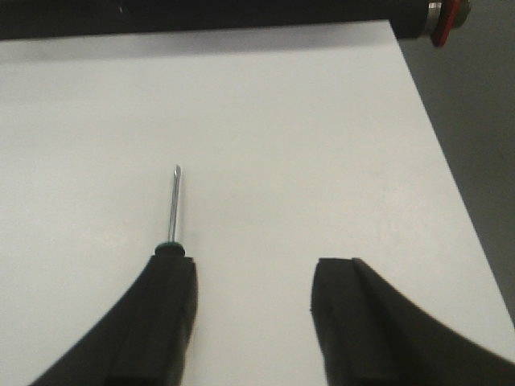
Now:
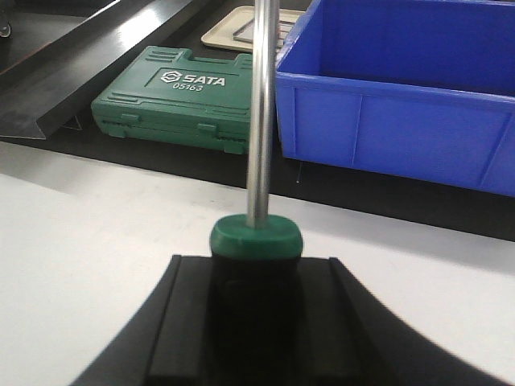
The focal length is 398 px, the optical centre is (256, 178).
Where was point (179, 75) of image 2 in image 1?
out of view
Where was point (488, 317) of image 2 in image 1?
[340, 73]
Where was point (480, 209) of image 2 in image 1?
out of view
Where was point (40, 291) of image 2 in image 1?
out of view
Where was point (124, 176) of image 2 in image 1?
out of view
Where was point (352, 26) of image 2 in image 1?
out of view
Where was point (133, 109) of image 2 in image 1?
out of view
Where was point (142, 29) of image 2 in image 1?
out of view
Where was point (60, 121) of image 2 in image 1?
out of view
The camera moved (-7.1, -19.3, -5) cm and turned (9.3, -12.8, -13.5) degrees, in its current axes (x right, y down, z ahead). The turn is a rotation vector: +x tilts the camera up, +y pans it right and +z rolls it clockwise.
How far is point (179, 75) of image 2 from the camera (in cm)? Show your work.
Match in image 1: out of view, so can't triangulate
Depth by eye ≈ 82.1 cm
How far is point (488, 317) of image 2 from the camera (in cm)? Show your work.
Match in image 1: (340, 73)
Lens distortion: small
Without the rotation = (340, 73) rotated by (-9.3, 12.8, 13.5) degrees = (451, 168)
Parallax in y = 168 - 317 = -149 px
Pixels from centre = 168 - 178 = -10 px
Depth = (focal length · move down - pixels from centre · move ahead) / parallax = (398 · (-19.3) - (-10) · (-5)) / (-149) = (-7681.4 - 50) / (-149) = -7731.4 / (-149) = 51.9 cm
